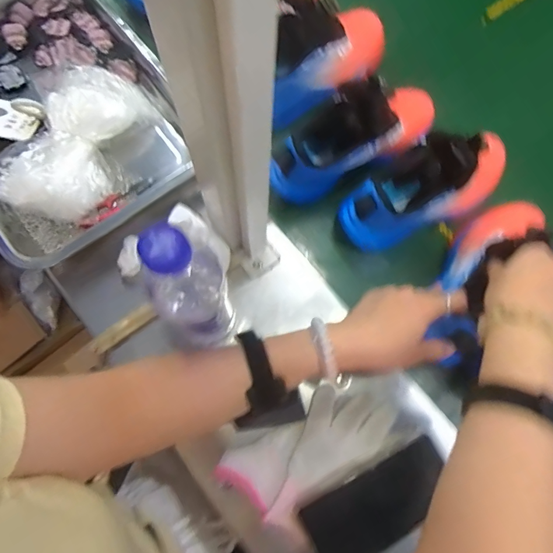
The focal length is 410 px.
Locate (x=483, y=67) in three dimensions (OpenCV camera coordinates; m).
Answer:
(0.306, -0.308, 0.613)

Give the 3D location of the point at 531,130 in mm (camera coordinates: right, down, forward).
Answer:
(384, -220, 625)

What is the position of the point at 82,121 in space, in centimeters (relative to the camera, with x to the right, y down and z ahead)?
(-21.5, -17.2, 46.0)

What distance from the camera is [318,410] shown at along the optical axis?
1.409 ft

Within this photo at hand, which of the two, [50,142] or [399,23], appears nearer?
[50,142]

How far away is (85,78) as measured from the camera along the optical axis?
0.480m

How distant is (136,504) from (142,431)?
0.521 feet

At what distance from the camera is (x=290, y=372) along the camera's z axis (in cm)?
35.9

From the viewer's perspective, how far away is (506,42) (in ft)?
1.965

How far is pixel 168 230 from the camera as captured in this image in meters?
0.244

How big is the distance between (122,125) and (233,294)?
23.1 cm

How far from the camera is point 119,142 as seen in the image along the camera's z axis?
1.619 ft

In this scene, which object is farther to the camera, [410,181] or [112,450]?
[410,181]

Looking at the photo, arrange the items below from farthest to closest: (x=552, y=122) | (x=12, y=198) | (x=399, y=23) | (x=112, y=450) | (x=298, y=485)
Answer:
(x=399, y=23), (x=552, y=122), (x=12, y=198), (x=298, y=485), (x=112, y=450)

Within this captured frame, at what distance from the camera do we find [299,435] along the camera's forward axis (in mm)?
420

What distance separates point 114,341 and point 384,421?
0.296 metres

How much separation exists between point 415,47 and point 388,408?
2.634ft

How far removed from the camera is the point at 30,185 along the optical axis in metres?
0.437

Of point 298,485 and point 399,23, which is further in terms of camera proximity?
point 399,23

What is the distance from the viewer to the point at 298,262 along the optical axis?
1.600 feet

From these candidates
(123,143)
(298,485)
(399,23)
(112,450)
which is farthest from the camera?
(399,23)

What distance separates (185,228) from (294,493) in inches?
11.07

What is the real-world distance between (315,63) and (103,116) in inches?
9.80
